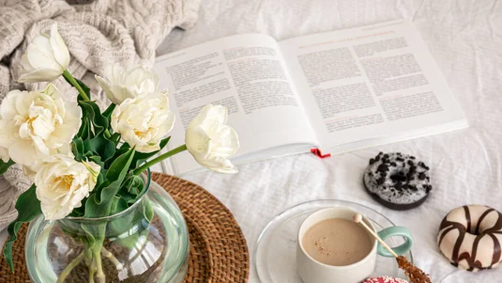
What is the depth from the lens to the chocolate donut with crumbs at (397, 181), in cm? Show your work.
Opposite edges: (362, 181), (431, 181)
True span parallel to the image plane: about 10.0 cm
Span in pixels = 431 - 362 = 69 px
Focal length: about 610 px
Depth = focal length * true span / span in pixels = 610 * 10.0 / 69 = 88.4 cm
